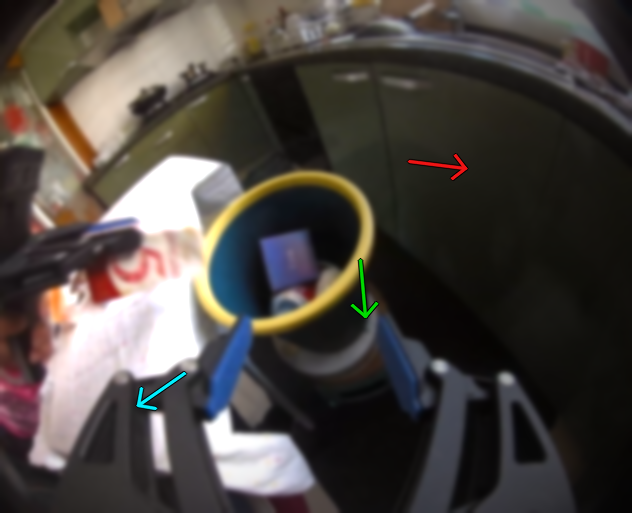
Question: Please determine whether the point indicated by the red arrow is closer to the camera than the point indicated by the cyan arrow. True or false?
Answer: False.

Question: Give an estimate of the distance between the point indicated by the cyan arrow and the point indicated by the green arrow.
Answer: 37.7cm.

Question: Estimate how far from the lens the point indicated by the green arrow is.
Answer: 39.8cm.

